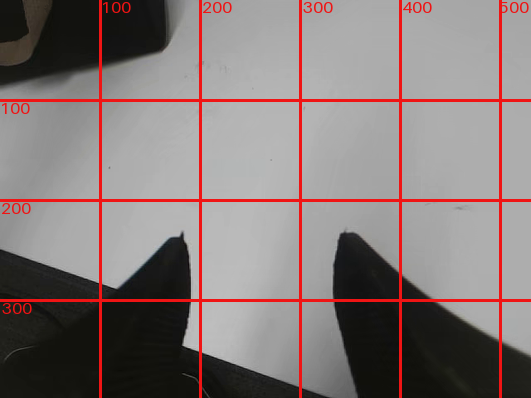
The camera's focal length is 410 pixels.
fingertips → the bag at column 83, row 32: 36.2 cm
